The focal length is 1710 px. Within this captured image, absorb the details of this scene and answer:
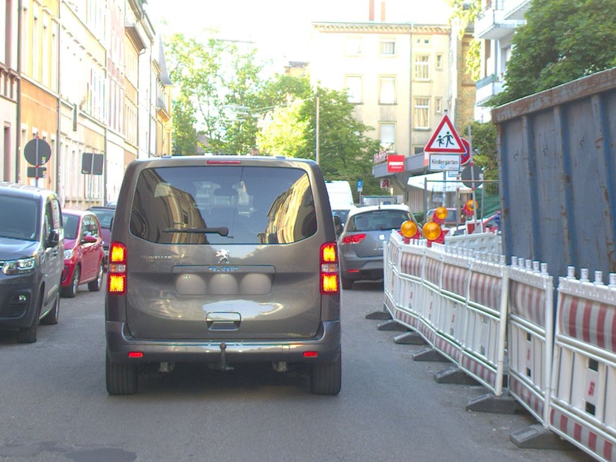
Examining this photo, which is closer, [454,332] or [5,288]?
[454,332]

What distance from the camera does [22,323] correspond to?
61.8 ft

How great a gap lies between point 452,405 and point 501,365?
1.94 ft

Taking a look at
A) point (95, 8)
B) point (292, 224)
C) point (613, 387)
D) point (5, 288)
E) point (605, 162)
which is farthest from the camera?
point (95, 8)

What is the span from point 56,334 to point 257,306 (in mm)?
8346

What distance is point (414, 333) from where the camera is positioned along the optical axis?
2093 centimetres

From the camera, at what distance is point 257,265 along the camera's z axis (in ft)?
41.0

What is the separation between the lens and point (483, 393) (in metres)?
14.3

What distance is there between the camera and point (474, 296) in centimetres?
1575

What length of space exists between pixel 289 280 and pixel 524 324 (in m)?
1.89

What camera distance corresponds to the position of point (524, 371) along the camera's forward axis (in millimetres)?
13067

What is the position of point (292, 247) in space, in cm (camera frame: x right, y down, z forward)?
(-11, 12, 1253)

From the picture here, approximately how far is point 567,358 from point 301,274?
2354 millimetres

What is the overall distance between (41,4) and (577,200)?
38.8m

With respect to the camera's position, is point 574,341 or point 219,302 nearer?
point 574,341

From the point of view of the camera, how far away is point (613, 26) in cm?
2316

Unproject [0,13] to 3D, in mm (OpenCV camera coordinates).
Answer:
(-7371, -5180, 40997)

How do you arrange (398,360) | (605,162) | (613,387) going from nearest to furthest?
(613,387)
(605,162)
(398,360)

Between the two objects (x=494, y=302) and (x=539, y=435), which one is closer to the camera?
(x=539, y=435)

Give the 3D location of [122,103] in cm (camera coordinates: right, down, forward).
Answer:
(-835, -571, 7711)

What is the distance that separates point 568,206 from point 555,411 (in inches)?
58.1

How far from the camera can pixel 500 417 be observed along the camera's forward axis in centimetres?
1262

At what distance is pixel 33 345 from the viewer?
1875 centimetres
